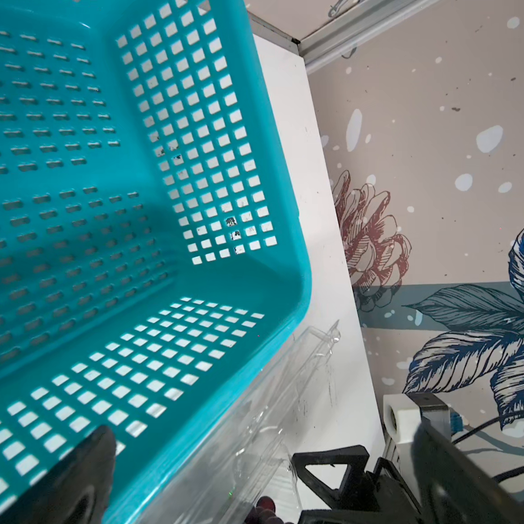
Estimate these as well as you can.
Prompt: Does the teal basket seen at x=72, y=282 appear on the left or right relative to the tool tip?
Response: left

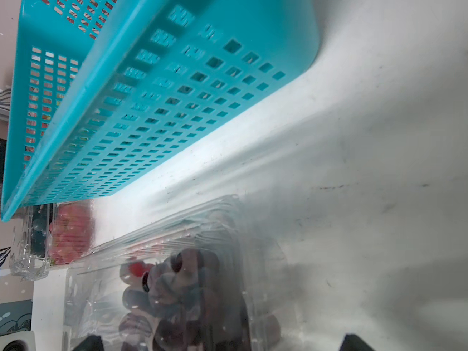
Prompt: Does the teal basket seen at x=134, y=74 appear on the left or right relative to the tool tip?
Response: left

